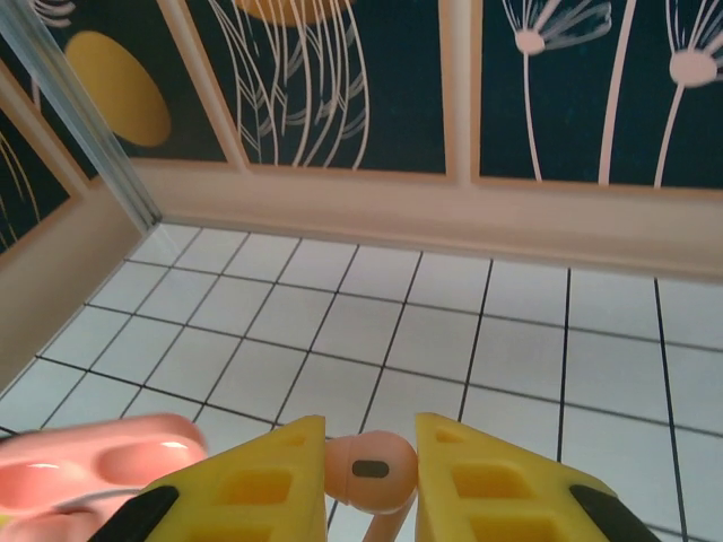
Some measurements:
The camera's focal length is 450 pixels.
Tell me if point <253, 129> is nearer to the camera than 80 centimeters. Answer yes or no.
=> Yes.
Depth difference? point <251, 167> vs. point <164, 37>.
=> 12.2 centimeters.
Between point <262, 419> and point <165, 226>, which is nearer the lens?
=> Point <262, 419>.
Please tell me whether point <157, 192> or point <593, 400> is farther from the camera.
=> Point <157, 192>.
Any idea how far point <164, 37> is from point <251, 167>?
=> 20.6 centimeters.
